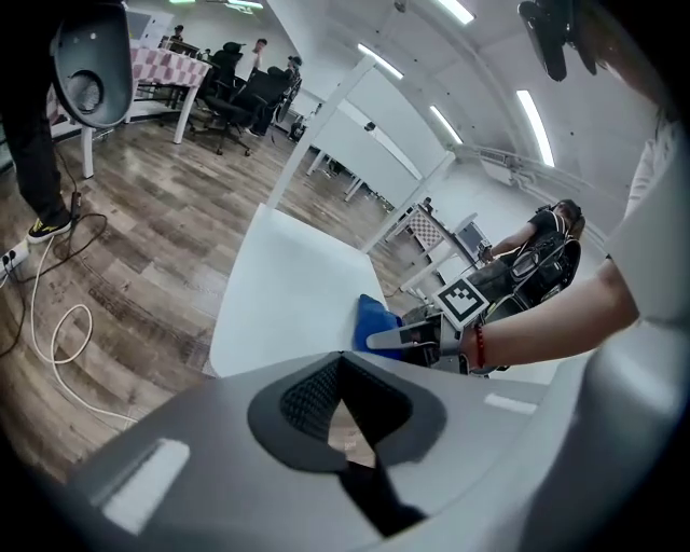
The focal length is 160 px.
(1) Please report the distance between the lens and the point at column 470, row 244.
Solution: 131.4 cm
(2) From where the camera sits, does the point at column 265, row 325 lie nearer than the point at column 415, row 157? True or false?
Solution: True
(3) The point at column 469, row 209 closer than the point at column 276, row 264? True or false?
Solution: False
